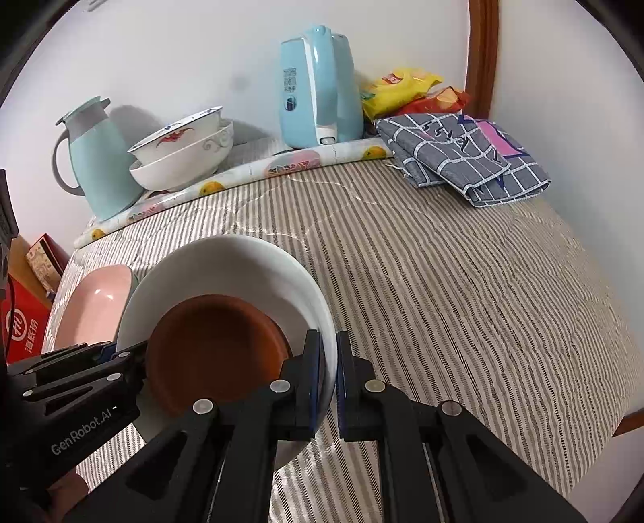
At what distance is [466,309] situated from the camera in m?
0.196

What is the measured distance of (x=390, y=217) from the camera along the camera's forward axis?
27.1 cm

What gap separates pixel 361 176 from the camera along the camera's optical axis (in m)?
0.327

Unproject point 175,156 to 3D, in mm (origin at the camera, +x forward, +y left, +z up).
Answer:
(263, 206, 161)

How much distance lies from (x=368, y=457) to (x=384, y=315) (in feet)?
0.375

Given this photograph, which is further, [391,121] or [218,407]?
[391,121]

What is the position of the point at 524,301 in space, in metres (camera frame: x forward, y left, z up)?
(0.194, -0.203, -0.028)

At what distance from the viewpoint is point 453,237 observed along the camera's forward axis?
9.79 inches

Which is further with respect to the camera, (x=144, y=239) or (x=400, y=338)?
(x=144, y=239)

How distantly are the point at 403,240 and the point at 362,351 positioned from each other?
12.6 cm

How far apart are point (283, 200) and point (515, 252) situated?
0.295m

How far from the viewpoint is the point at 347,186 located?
313 mm

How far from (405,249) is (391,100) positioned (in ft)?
1.035

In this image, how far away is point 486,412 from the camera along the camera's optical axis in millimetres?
141

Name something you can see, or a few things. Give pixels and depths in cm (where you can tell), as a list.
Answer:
- pale green jug [101,160]
- folded checked cloth [467,156]: 28.8 cm

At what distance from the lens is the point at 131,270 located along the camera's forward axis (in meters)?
0.195

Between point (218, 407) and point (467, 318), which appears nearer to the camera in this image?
point (218, 407)

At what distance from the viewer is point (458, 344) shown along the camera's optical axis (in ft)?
0.586
